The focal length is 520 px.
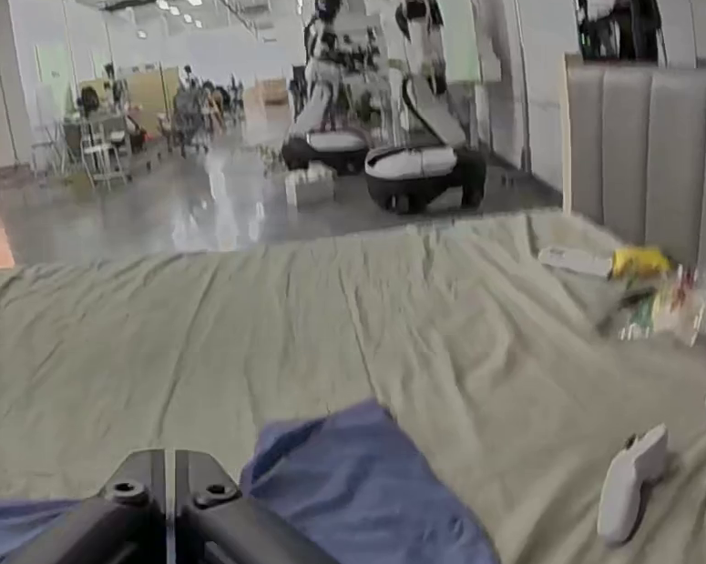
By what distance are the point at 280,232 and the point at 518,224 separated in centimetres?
204.2

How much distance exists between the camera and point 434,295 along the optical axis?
0.89m

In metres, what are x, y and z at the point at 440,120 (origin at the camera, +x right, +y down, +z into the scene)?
(0.564, -0.941, 3.048)

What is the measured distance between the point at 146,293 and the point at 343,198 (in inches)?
110.28

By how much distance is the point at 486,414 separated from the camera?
58.4 centimetres

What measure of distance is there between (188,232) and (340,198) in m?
1.10

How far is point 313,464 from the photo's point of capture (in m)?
0.51

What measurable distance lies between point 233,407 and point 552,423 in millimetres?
374

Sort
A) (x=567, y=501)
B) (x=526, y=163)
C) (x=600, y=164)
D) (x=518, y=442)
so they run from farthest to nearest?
(x=526, y=163), (x=600, y=164), (x=518, y=442), (x=567, y=501)

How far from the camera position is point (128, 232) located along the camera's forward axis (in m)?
3.37

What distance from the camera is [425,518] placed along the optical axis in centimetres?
44.1

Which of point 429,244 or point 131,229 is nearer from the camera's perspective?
point 429,244

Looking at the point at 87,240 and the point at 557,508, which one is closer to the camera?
the point at 557,508

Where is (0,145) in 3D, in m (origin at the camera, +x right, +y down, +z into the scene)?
(-5.032, -2.009, 6.073)

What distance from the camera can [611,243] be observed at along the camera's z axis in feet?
3.34

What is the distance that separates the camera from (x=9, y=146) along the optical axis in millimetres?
6105

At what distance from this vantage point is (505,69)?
3.77 m

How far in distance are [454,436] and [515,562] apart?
17.6 centimetres

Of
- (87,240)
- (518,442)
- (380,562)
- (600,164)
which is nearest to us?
(380,562)

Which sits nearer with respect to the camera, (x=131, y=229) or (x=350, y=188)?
(x=131, y=229)

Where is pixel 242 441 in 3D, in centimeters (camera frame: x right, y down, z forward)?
(-11.3, 17.7, 54.7)

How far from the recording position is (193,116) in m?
6.58

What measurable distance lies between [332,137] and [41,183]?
4.11 meters
